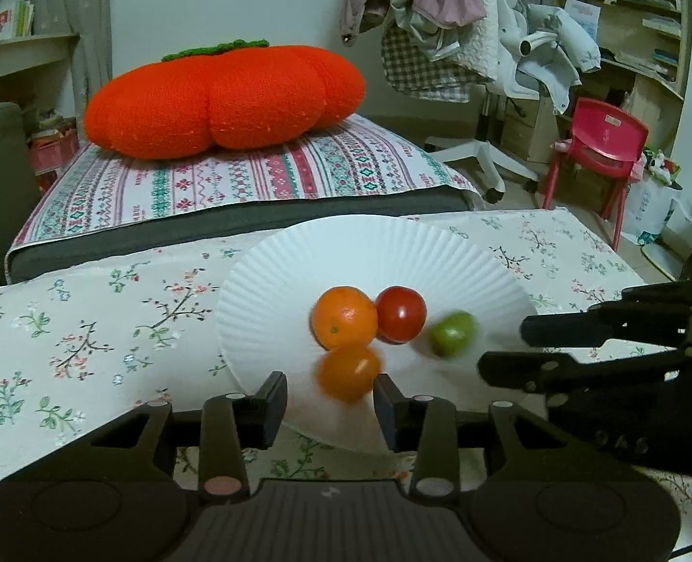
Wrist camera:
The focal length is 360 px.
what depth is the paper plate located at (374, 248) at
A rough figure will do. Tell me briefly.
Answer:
Looks like 12 in.
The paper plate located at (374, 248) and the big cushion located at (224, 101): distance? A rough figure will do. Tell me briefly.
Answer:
Straight line: 8 in.
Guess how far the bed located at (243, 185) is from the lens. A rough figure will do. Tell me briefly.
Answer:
Close to 13 in.
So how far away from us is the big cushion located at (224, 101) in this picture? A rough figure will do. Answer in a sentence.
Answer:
Its depth is about 12 in.
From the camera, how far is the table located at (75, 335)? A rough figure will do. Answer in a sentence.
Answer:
I'd say 9 in.
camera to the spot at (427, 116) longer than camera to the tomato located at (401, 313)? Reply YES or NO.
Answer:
YES
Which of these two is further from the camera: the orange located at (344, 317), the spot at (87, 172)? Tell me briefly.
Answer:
the spot at (87, 172)
